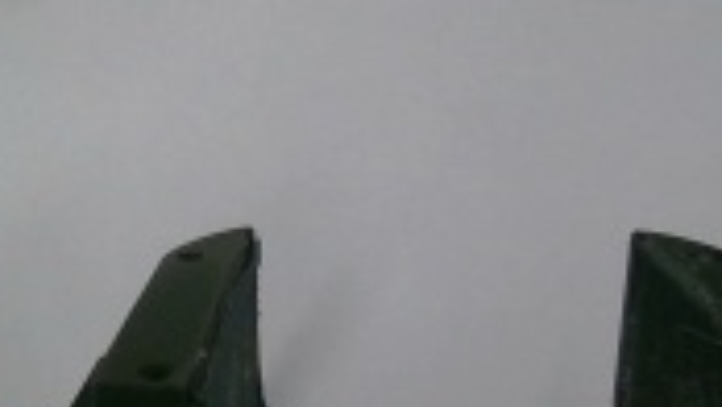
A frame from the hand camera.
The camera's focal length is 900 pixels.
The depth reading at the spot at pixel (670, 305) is 9.0 cm.
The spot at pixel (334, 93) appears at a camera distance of 17.6 cm.
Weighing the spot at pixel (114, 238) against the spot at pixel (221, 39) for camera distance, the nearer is the spot at pixel (114, 238).
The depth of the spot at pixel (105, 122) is 15.9 cm.
